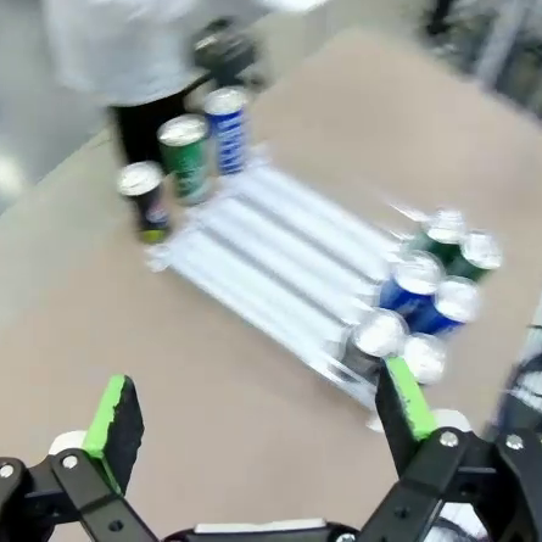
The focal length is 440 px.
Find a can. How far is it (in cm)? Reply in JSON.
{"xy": [182, 134], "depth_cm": 54.3}
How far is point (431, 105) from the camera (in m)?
0.748
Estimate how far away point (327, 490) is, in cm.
45.6
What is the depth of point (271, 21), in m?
2.332
